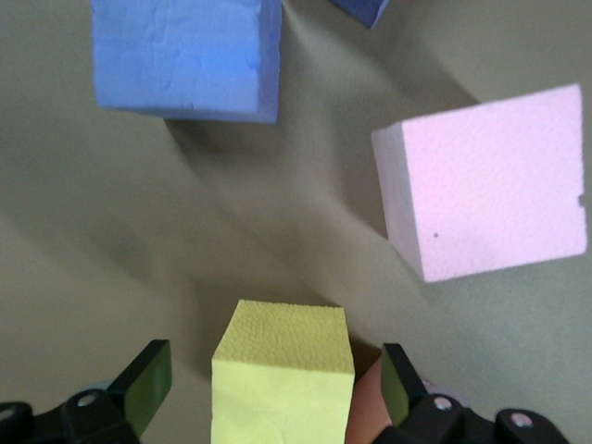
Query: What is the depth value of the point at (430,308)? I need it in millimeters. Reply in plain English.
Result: Relative to the camera, the point at (430,308) sits at a depth of 202 mm.
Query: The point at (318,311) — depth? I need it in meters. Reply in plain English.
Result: The estimated depth of the point at (318,311) from the camera is 0.198 m.
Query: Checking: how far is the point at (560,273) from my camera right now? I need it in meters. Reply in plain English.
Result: From where the picture was taken, the point at (560,273) is about 0.194 m away.
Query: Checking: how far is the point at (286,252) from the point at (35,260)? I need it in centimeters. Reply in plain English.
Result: The distance from the point at (286,252) to the point at (35,260) is 14.5 cm.
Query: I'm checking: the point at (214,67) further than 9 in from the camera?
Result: no
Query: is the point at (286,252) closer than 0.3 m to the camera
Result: yes
